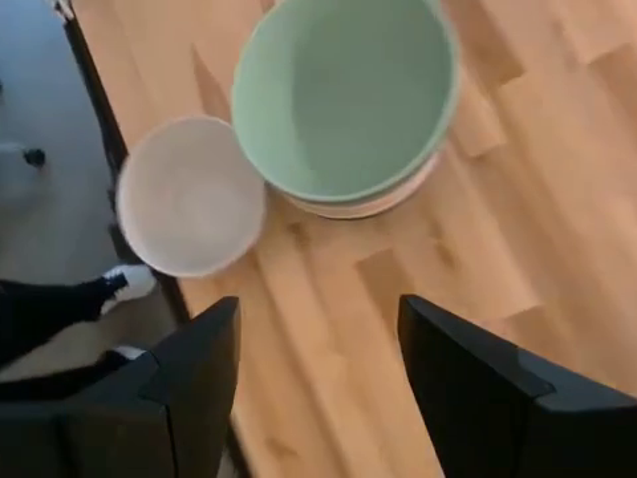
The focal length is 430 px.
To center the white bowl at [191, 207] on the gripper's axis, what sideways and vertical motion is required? You'd move 11.2 cm left and 7.6 cm down.
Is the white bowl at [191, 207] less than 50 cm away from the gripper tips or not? Yes.
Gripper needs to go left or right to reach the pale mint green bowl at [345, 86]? Right.
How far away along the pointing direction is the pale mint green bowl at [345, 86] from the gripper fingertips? 25.9 cm ahead.
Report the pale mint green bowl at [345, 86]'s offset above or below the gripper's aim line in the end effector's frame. It's 5.1 cm up in the gripper's frame.
